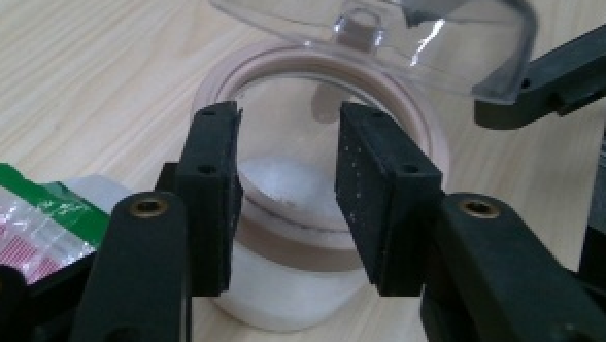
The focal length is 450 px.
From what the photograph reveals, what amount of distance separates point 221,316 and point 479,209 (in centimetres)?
14.0

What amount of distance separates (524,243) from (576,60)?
8.2 centimetres

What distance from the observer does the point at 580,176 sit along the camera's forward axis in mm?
279

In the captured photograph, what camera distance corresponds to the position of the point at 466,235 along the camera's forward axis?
0.070m

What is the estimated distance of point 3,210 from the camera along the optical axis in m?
0.144

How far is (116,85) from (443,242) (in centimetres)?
22.0

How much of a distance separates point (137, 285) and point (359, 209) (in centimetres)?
5.2

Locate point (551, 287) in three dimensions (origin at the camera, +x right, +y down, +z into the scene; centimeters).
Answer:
(3.1, 1.5, 6.1)

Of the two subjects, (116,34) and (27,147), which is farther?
(116,34)

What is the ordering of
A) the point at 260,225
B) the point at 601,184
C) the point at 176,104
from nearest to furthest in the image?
the point at 260,225 → the point at 176,104 → the point at 601,184

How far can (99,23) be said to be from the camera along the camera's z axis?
26.4 centimetres

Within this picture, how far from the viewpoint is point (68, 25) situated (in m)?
0.258

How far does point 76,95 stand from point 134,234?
0.655ft

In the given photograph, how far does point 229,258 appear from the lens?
0.085 meters

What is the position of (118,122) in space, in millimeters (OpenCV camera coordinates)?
(-99, -26, 229)

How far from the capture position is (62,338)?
0.063 metres

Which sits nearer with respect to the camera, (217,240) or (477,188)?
(217,240)

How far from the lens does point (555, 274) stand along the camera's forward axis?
63 mm

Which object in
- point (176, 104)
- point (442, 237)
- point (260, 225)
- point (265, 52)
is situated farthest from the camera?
point (176, 104)

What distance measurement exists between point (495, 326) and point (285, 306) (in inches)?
4.81

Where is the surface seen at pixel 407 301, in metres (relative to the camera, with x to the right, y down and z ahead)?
(0.046, 0.059, 0.212)

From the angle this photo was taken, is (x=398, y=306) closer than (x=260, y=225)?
No

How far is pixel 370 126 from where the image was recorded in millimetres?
98
